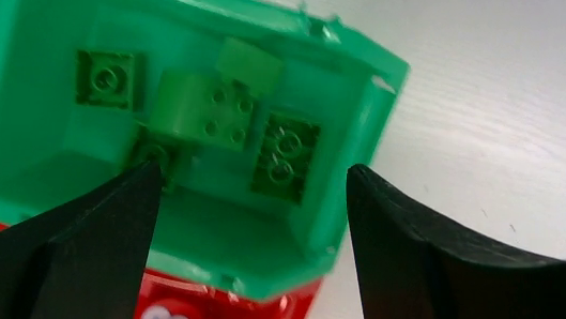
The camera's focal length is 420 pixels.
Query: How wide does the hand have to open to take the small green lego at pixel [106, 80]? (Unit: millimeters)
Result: 32 millimeters
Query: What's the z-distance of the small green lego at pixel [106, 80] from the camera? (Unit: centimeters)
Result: 22.8 centimeters
